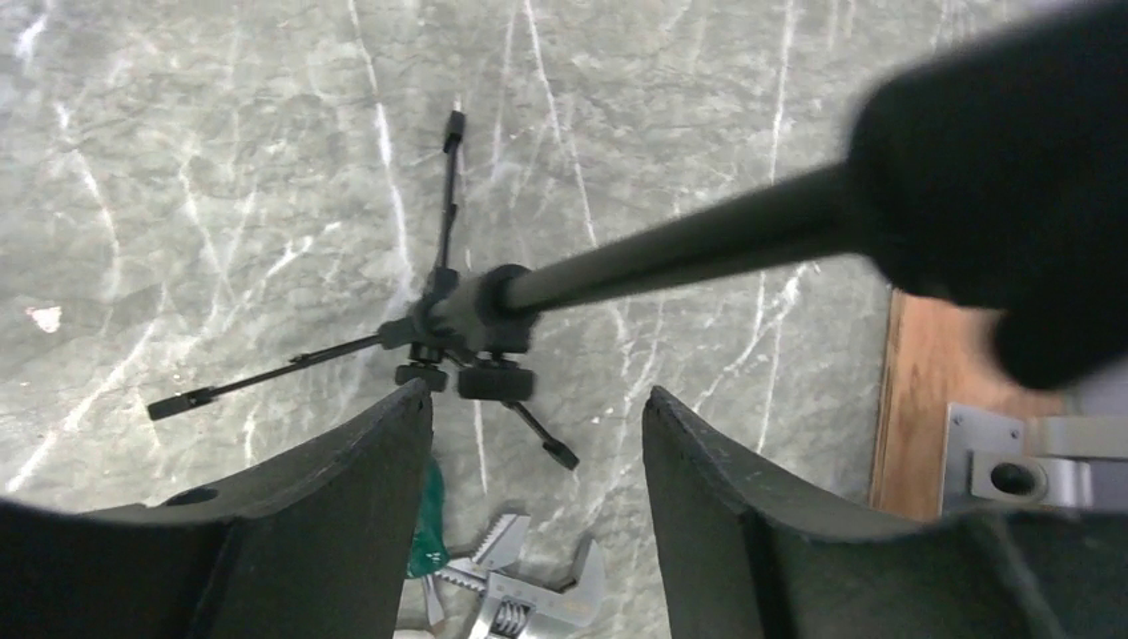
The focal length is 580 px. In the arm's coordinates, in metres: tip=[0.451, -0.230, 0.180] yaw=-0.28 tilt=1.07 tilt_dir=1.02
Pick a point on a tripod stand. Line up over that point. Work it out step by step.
Tripod stand: at (491, 378)
Going straight down, the gripper lands at: (519, 390)
Error right in the picture ≈ -0.007 m
Error up in the picture ≈ 0.003 m
Picture right, in the arm's axes = (cos(yaw), sin(yaw)) = (cos(-0.28), sin(-0.28)) = (0.961, -0.276)
Picture up, in the arm's axes = (-sin(yaw), cos(yaw)) = (0.276, 0.961)
Move = error right × picture right + error up × picture up = -0.007 × (0.961, -0.276) + 0.003 × (0.276, 0.961) = (-0.006, 0.005) m
Target = tip + move = (0.451, -0.230) + (-0.006, 0.005) = (0.445, -0.225) m
Length of the move = √((-0.006)² + 0.005²) = 0.008 m
Lined up to begin with (within 0.02 m)? 0.008 < 0.02, so yes
